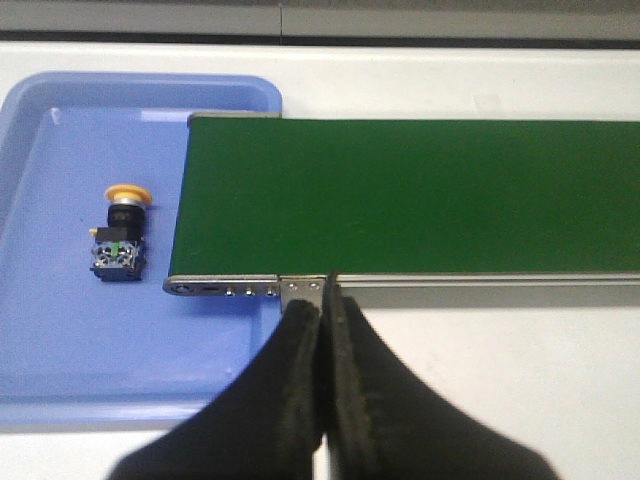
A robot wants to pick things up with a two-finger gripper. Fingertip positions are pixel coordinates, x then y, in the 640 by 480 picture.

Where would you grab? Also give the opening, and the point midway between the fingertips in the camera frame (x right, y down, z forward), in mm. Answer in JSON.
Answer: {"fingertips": [[86, 239], [160, 239]], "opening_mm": 60, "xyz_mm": [-167, 18, 418]}

